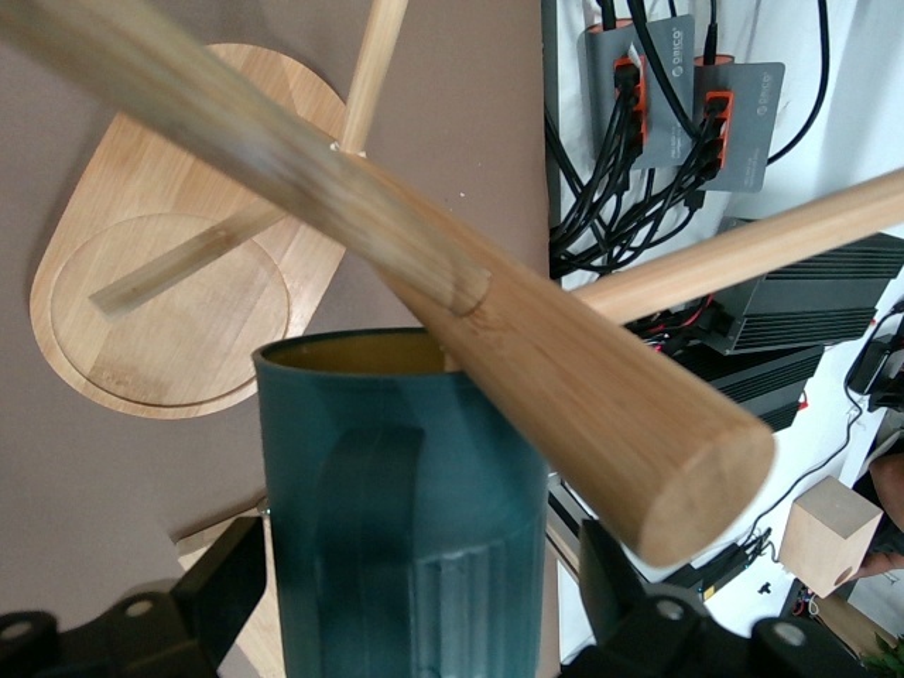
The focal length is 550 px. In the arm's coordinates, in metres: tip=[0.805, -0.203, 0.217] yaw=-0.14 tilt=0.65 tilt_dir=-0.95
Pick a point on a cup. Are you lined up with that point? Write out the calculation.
Cup: at (403, 510)
Going straight down, the gripper lands at: (273, 290)
Offset right in the picture ≈ -0.015 m (as if seen from straight overhead; perspective puts the point's pixel right of the landing spot)
Offset up in the picture ≈ 0.054 m (as if seen from straight overhead; perspective puts the point's pixel below the landing spot)
Picture right, in the arm's axes = (cos(yaw), sin(yaw)) = (cos(-0.14), sin(-0.14)) = (0.990, -0.140)
Picture up, in the arm's axes = (-sin(yaw), cos(yaw)) = (0.140, 0.990)
Move = offset right × picture right + offset up × picture up = -0.015 × (0.990, -0.140) + 0.054 × (0.140, 0.990) = (-0.007, 0.056) m
New position = tip + move = (0.805, -0.203) + (-0.007, 0.056) = (0.798, -0.147) m
Length of the move = √((-0.007)² + 0.056²) = 0.056 m
Lined up (within 0.02 m)? 0.056 ≥ 0.02, so no
